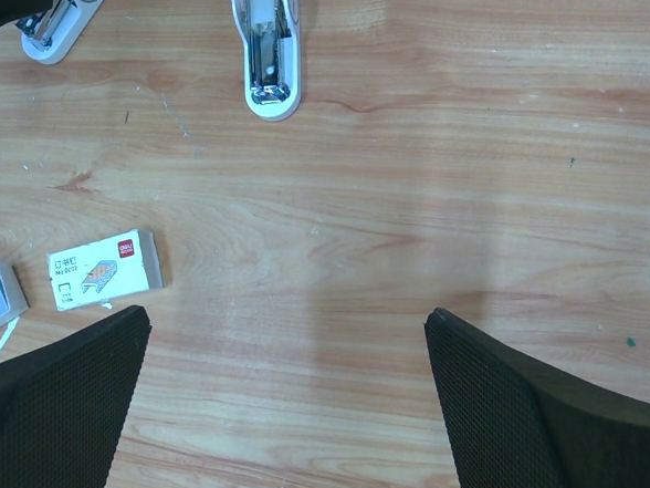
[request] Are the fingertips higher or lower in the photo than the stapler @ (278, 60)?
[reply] Lower.
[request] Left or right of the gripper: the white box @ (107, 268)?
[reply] left
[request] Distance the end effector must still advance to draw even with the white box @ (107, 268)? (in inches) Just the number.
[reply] 2.7
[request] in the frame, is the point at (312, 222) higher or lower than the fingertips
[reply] Higher.
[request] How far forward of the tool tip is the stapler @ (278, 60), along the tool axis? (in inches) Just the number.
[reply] 5.3
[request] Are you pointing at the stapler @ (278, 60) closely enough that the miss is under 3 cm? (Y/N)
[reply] Y.
